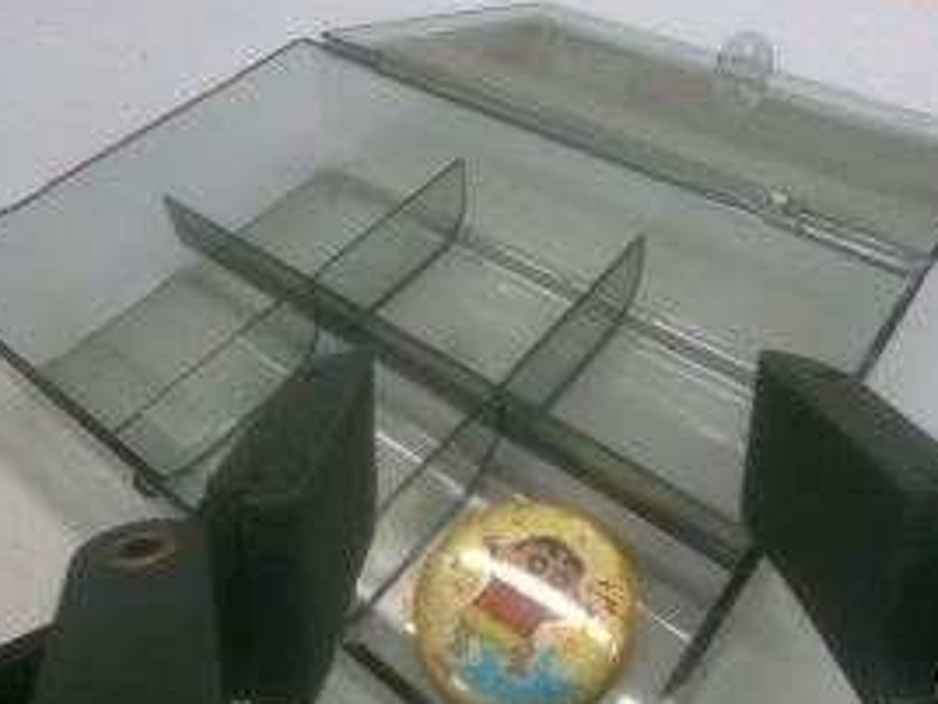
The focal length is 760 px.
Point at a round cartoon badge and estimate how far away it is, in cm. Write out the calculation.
Location: (526, 593)
Edge pixels: (414, 611), (635, 611)
Apparent size = 635 - 414 = 221 px
Real size: about 4.3 cm
Distance = focal length * real size / apparent size = 760 * 4.3 / 221 = 14.8 cm
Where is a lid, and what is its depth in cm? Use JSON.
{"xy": [845, 166], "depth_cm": 24.6}
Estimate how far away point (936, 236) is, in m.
0.221
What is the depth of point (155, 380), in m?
0.201
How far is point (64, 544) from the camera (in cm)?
17.2
